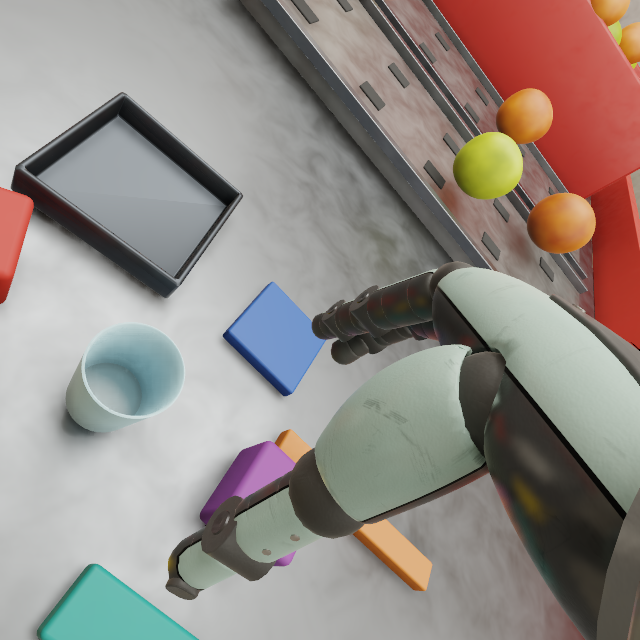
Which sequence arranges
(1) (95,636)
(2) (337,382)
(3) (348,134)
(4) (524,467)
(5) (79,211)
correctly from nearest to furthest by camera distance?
(4) (524,467), (1) (95,636), (5) (79,211), (2) (337,382), (3) (348,134)

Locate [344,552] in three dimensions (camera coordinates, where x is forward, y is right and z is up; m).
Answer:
(0.427, 0.024, -0.223)

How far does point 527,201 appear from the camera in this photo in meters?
1.054

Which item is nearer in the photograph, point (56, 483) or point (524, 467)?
point (524, 467)

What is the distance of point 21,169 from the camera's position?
340mm

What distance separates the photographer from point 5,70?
395 mm

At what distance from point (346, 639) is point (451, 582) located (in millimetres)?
164

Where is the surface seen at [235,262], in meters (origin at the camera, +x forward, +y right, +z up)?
(0.479, -0.091, 0.062)

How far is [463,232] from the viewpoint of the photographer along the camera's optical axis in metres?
0.743

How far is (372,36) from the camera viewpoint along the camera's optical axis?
87.1cm

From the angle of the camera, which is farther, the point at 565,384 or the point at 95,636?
the point at 95,636

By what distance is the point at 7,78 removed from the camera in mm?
394

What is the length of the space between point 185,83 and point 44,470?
45.3 cm

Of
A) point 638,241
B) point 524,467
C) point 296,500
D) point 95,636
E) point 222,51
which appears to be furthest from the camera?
point 638,241

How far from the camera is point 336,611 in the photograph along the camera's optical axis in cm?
39.8

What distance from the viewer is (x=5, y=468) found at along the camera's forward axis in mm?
290

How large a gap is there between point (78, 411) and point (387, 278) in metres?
0.452

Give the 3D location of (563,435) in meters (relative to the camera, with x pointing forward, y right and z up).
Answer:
(0.058, 0.032, -0.015)

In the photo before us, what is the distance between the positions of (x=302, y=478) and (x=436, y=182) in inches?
30.74

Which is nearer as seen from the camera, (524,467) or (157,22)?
(524,467)

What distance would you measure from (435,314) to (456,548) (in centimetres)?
51.9

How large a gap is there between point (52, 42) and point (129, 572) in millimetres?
486

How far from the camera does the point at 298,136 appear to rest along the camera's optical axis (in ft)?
2.111
